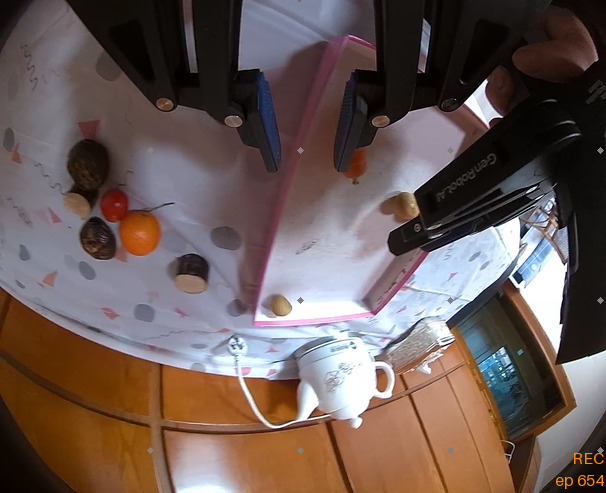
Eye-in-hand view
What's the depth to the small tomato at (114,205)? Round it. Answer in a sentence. The camera sees the small tomato at (114,205) at a depth of 14 cm.
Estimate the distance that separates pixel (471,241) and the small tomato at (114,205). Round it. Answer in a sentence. A straight line from pixel (471,241) to the small tomato at (114,205) would be 49 cm long.
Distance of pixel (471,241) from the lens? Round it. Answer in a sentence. The scene depth at pixel (471,241) is 34 cm.
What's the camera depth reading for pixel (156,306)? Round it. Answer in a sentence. Along the camera's viewing axis, pixel (156,306) is 25 cm out.
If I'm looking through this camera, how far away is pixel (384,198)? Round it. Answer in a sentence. Looking through the camera, pixel (384,198) is about 22 cm away.
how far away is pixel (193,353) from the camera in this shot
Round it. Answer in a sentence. The distance between the lens and pixel (193,353) is 35 cm.
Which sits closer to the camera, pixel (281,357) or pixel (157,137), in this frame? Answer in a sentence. From the camera's viewpoint, the closer of pixel (281,357) and pixel (157,137) is pixel (157,137).
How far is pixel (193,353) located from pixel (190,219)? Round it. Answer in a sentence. The distance separating pixel (193,353) and pixel (190,219) is roughly 31 cm.
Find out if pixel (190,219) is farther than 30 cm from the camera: Nope.
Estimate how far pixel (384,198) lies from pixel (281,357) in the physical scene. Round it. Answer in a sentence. Measured point to point, pixel (281,357) and pixel (384,198) are 39 cm apart.
